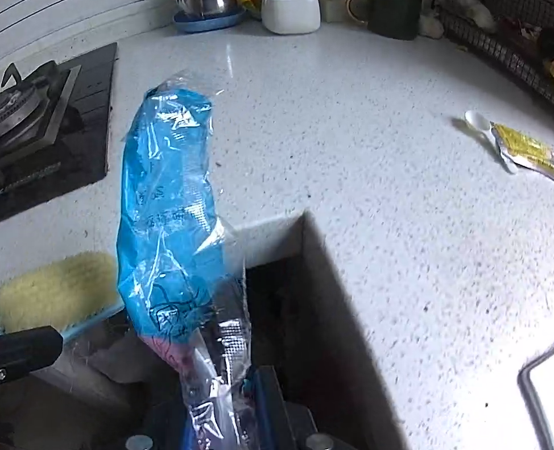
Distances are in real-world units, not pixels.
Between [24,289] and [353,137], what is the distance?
0.877 ft

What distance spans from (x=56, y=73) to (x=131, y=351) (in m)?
0.414

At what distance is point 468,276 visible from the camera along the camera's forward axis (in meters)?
0.202

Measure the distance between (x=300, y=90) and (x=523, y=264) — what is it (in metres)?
0.266

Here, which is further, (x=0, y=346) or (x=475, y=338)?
(x=475, y=338)

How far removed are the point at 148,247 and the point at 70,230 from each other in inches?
6.63

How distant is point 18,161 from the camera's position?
0.295 metres

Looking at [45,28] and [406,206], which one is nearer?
[406,206]

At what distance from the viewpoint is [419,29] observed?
0.498 meters

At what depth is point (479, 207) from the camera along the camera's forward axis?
24.2 centimetres

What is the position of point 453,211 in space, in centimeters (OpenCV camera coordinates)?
(13.2, -1.5, 23.8)

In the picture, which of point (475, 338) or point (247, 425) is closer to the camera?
point (247, 425)

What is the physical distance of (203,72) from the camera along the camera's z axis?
39.3 centimetres

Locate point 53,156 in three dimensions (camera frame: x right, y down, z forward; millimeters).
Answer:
(-218, -78, 293)

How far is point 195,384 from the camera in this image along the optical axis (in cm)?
9.5

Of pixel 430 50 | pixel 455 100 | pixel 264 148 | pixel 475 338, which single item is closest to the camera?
pixel 475 338

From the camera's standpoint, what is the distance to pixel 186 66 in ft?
1.357

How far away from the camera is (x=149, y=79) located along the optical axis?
397mm

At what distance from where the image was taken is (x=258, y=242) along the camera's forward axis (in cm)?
24.5

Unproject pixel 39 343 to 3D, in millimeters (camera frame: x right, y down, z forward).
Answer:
(-92, 43, 106)

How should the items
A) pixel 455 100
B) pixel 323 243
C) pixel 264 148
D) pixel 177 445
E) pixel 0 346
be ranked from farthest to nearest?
pixel 455 100, pixel 264 148, pixel 323 243, pixel 0 346, pixel 177 445

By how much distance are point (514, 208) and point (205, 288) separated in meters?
0.262

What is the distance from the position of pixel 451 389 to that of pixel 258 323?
1.626ft
